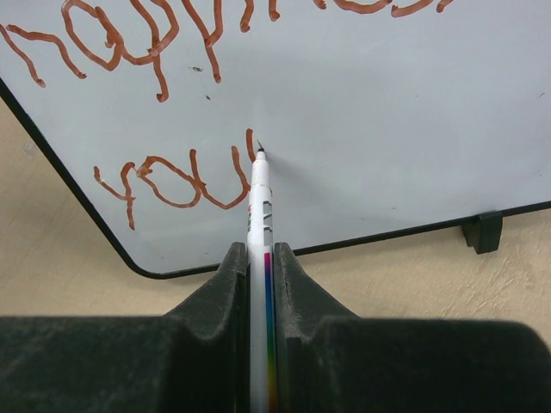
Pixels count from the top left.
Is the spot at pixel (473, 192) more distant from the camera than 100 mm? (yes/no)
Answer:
yes
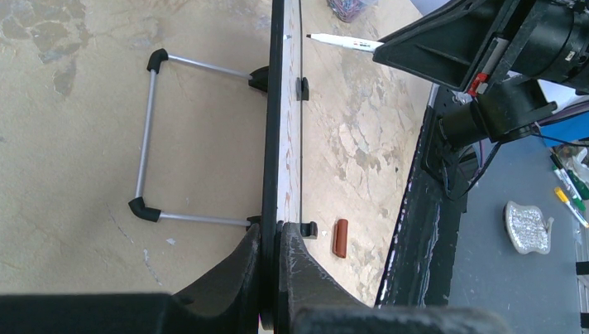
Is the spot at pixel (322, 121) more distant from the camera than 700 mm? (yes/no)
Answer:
no
